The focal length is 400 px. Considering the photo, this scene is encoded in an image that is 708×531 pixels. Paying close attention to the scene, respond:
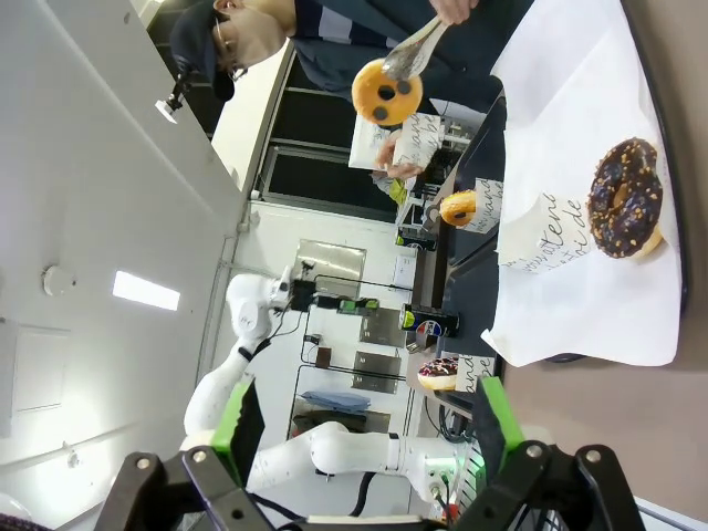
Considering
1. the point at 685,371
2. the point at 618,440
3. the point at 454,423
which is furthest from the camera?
the point at 454,423

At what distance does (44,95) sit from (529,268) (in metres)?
2.434

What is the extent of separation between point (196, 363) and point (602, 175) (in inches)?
167.45

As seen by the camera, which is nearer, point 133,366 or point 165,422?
point 133,366

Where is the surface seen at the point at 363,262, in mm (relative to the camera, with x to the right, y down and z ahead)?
(103, -128, 4823)

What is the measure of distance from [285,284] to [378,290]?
12.622ft

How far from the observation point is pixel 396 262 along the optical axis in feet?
15.900

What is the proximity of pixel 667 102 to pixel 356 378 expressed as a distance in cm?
491.8

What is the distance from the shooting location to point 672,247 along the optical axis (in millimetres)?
207

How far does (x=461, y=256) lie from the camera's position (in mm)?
810

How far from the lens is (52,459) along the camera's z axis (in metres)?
1.879

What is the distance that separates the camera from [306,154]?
4658 millimetres

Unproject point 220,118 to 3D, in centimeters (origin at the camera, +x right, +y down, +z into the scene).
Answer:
(-152.2, -175.2, 414.3)

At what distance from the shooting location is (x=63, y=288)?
2020mm

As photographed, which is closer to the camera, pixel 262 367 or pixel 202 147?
pixel 202 147

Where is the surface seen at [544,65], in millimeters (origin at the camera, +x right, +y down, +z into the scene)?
(241, -263, 421)

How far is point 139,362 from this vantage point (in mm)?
2939

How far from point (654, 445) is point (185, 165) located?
141.47 inches

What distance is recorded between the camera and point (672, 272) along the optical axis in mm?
206

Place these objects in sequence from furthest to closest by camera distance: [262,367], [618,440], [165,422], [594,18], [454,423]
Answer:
[262,367] → [165,422] → [454,423] → [594,18] → [618,440]

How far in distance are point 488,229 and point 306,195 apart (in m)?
4.248

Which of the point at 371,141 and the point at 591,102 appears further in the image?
the point at 371,141

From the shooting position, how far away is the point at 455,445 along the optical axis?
0.983m
